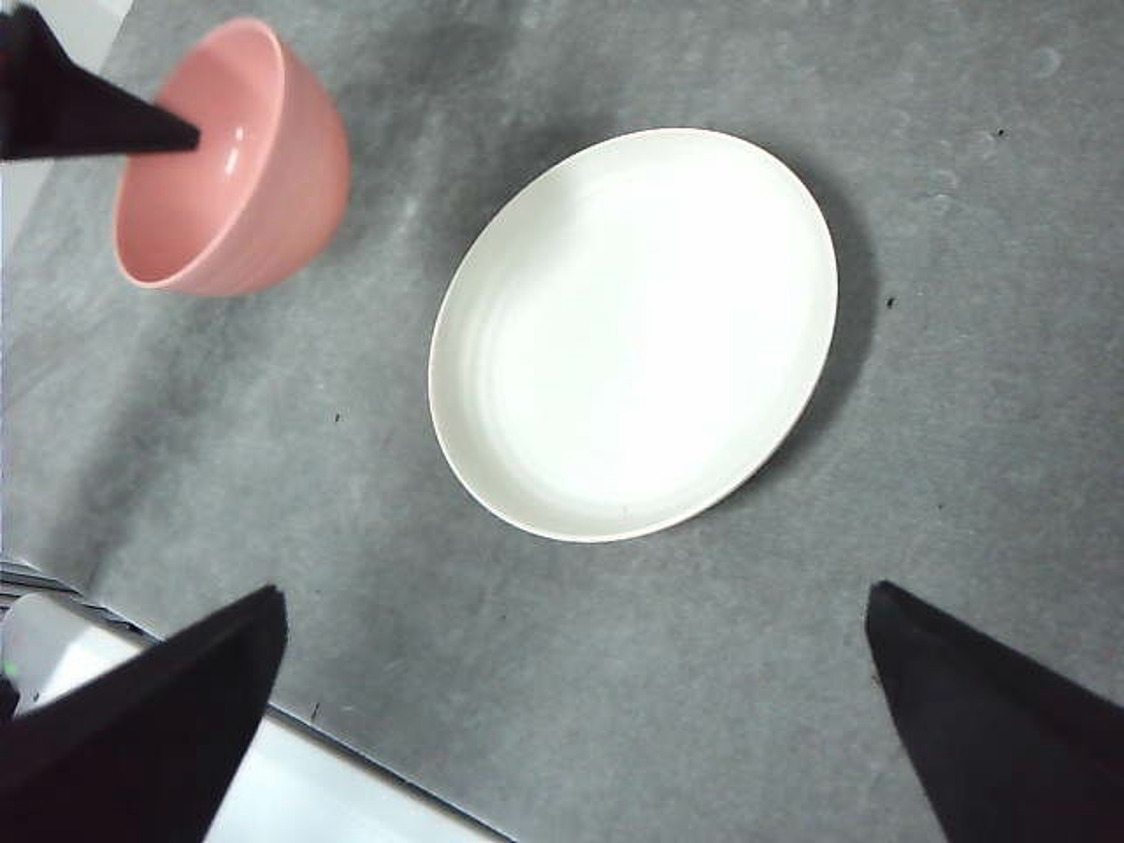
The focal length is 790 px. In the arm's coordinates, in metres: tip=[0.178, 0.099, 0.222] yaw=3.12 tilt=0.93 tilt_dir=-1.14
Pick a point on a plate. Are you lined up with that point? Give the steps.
Plate: pixel (634, 325)
Where the gripper would land if it went straight down: (866, 713)
Error right in the picture ≈ -0.076 m
Error up in the picture ≈ 0.171 m
Picture right, in the arm's axes = (cos(yaw), sin(yaw)) = (cos(3.12), sin(3.12)) = (-1.000, 0.022)
Picture up, in the arm's axes = (-sin(yaw), cos(yaw)) = (-0.022, -1.000)
Move = error right × picture right + error up × picture up = -0.076 × (-1.000, 0.022) + 0.171 × (-0.022, -1.000) = (0.072, -0.173) m
Goal = tip + move = (0.178, 0.099) + (0.072, -0.173) = (0.250, -0.074) m
Distance to move = √(0.072² + (-0.173)²) = 0.187 m
Lined up (within 0.02 m)? 0.187 ≥ 0.02, so no
